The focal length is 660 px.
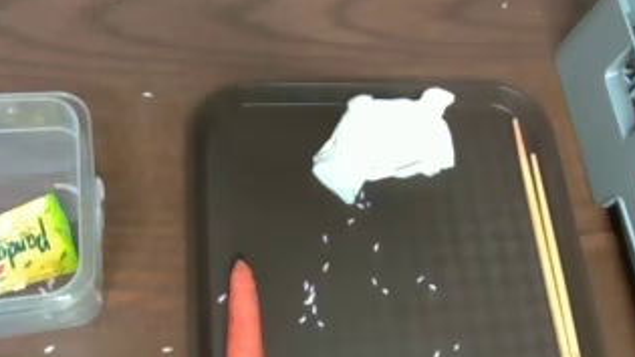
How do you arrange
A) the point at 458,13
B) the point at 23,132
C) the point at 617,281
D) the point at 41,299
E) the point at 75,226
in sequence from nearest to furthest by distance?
the point at 41,299 → the point at 23,132 → the point at 75,226 → the point at 617,281 → the point at 458,13

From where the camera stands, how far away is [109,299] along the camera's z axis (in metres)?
0.462

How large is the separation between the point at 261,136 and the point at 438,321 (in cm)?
19.8

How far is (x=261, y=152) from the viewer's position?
518 millimetres

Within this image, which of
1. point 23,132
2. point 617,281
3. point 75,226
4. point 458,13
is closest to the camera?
point 23,132

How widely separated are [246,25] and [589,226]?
335mm

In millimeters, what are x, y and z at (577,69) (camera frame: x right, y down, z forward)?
(227, -95, 559)

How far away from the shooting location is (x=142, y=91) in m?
0.532

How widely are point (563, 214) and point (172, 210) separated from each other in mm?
309

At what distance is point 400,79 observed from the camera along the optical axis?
563mm

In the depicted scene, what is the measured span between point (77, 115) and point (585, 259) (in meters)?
0.389

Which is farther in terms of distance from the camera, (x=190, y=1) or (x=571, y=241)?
(x=190, y=1)

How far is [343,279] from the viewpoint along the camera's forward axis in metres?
0.481

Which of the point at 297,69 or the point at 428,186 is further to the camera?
the point at 297,69

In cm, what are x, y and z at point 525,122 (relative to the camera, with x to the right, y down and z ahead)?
(18.0, -4.9, 55.6)

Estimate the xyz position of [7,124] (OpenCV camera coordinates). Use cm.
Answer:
(-19.0, -3.3, 42.2)

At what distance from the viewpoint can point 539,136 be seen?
55.1 centimetres

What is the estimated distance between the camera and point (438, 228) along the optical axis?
507 mm

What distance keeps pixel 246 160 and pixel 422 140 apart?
5.52 inches

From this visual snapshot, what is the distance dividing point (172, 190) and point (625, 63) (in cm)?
36.7

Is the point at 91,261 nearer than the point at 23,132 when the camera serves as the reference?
Yes

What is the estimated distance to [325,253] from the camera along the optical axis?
0.488 metres

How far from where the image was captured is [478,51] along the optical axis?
23.20 inches
